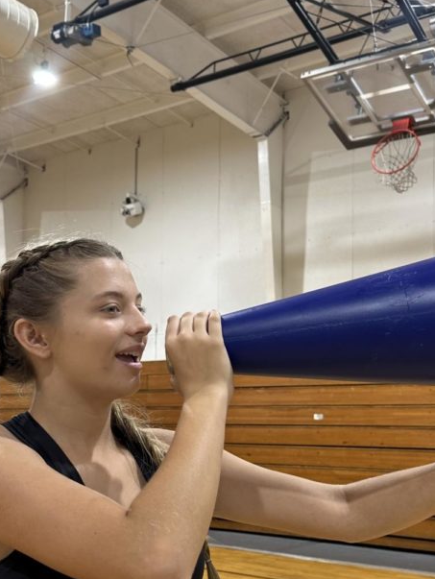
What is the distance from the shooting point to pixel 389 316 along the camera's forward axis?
0.93m

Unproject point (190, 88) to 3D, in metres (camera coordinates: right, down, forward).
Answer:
(-0.27, -2.01, 7.89)

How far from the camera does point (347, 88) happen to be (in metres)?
6.16

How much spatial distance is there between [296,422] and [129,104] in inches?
177

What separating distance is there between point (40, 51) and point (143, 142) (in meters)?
2.31

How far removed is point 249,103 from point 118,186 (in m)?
2.60

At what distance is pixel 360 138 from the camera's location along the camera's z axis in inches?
267

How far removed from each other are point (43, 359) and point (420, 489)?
21.5 inches

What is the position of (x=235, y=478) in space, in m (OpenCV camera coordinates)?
(0.03, 0.28, 1.10)

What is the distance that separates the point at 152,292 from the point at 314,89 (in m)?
4.27

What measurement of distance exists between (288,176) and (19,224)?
14.7 ft

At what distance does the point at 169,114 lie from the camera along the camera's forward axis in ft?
32.3

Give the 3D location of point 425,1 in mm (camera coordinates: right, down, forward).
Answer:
(1836, -2516, 6865)

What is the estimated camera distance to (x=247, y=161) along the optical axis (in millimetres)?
9368

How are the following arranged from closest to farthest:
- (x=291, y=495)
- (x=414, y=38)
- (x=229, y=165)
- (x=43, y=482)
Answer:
(x=43, y=482), (x=291, y=495), (x=414, y=38), (x=229, y=165)

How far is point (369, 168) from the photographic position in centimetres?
830

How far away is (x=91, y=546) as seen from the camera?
73 cm

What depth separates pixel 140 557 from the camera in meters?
0.71

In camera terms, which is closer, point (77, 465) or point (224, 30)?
point (77, 465)

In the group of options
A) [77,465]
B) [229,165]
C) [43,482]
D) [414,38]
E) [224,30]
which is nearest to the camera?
[43,482]

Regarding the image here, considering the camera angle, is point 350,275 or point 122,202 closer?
point 350,275

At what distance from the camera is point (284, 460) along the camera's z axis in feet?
25.2

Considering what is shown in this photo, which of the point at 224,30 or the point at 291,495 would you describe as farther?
the point at 224,30
